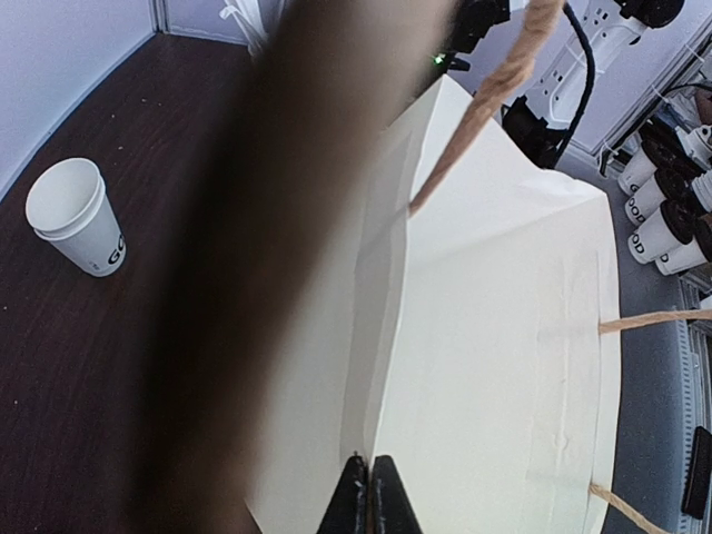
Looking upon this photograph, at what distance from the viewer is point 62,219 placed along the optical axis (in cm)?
29.5

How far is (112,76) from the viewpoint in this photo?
51.8cm

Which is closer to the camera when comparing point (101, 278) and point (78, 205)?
point (78, 205)

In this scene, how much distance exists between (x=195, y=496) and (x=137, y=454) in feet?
0.241

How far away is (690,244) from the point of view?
0.493 metres

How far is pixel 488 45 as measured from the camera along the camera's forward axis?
58.0 cm

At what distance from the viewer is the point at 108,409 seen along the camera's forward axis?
31.3cm

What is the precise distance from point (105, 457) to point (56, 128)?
1.727 feet

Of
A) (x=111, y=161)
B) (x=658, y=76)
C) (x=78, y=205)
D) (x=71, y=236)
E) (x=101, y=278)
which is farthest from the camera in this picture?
(x=658, y=76)

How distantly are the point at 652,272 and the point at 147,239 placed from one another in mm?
843

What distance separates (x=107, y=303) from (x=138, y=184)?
0.568 ft

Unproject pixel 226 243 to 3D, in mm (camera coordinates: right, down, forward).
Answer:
(-163, -41, 414)

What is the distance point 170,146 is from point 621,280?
75.6cm

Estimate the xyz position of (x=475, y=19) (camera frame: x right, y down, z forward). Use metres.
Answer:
(0.086, -0.203, 0.237)

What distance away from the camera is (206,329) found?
1.228 ft

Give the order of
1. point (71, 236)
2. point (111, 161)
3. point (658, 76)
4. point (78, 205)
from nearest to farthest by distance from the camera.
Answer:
point (71, 236), point (78, 205), point (111, 161), point (658, 76)

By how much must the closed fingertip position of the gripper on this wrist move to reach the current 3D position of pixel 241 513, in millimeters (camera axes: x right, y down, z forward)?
(-122, 177, 210)

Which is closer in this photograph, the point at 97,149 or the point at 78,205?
the point at 78,205

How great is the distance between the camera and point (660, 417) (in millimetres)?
446

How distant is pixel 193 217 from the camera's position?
0.431 meters

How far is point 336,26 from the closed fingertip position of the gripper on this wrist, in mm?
301

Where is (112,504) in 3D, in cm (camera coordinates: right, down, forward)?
(-25.7, 22.9, 27.2)

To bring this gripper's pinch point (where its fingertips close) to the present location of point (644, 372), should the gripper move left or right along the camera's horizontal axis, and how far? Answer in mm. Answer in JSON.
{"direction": "right", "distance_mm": 448}

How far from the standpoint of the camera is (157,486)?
294 millimetres

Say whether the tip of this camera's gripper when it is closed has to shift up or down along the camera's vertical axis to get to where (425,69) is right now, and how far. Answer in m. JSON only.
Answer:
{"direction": "up", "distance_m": 0.236}

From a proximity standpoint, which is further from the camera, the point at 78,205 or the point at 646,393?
the point at 646,393

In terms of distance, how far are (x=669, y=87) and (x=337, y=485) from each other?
0.808 m
